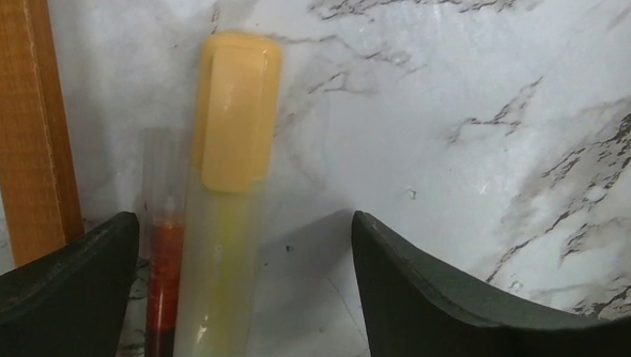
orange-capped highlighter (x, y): (226, 222)
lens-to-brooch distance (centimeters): Can't see any brooch.
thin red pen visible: Yes.
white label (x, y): Not in view.
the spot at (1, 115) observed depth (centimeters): 11.6
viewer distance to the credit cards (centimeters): No credit cards visible.
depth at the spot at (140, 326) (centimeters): 15.6
